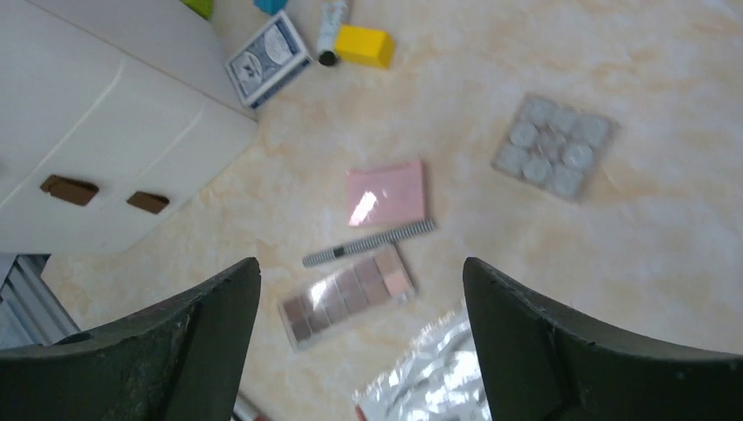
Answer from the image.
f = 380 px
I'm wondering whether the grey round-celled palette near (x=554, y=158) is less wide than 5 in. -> yep
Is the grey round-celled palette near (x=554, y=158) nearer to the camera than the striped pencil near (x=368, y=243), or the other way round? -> the grey round-celled palette
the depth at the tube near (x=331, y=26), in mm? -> 369 mm
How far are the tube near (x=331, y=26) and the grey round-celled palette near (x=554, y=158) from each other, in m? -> 0.241 m
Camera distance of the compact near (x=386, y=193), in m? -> 0.334 m
